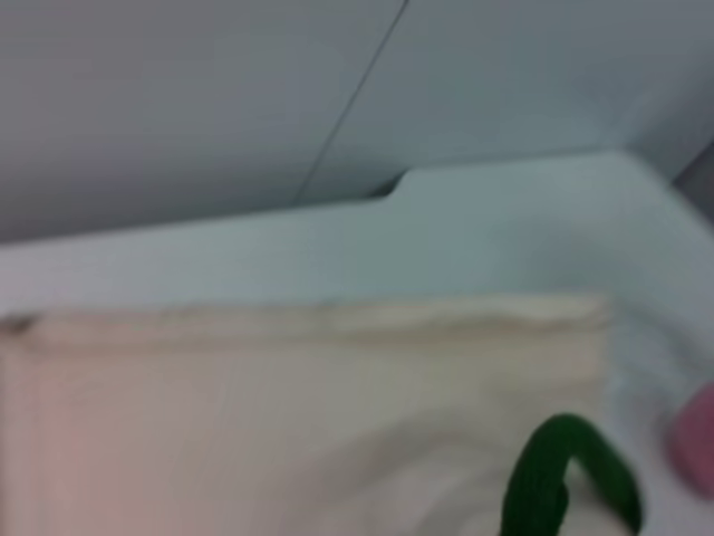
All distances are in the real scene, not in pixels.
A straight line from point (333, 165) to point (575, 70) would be 18.6 centimeters long.
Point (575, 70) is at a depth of 46.1 centimeters.
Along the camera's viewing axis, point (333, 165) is 40.4 centimeters out.
